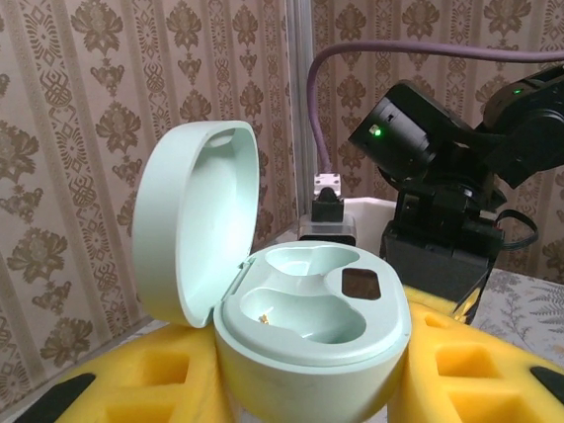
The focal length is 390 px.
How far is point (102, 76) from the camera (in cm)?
51.7
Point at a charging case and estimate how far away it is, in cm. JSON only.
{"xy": [310, 316], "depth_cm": 8.0}
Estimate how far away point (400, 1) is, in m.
0.699
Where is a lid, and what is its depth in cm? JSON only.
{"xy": [198, 193], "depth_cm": 8.9}
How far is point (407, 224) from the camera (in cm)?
24.4
